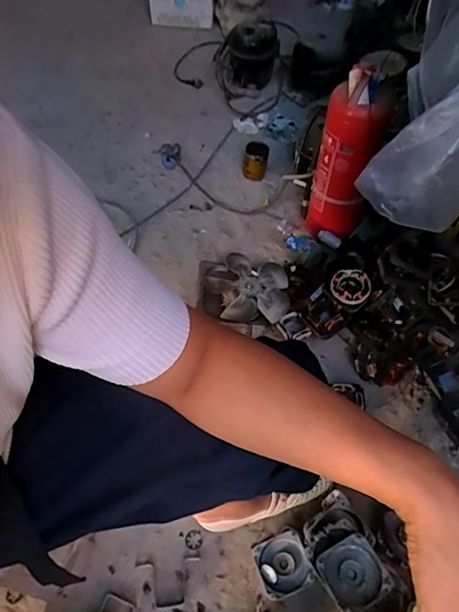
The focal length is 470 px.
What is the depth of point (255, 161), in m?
1.268
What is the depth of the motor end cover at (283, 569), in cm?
76.3
